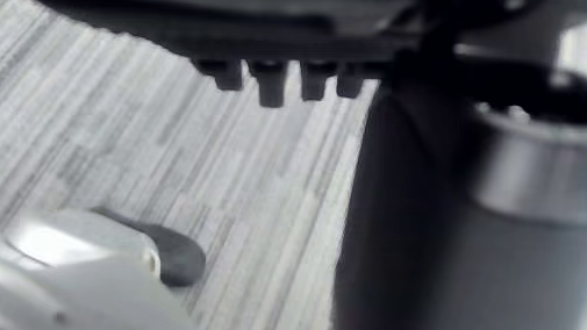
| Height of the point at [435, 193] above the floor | 57.0 cm |
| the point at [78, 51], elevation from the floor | 0.0 cm |
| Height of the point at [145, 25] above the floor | 53.8 cm |
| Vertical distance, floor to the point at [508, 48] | 57.4 cm |
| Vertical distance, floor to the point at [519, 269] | 57.3 cm |
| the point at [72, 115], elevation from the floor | 0.0 cm |
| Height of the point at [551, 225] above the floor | 57.7 cm |
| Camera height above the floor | 60.9 cm |
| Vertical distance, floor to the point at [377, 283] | 55.7 cm |
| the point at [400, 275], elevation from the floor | 56.1 cm |
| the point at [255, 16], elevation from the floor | 56.0 cm |
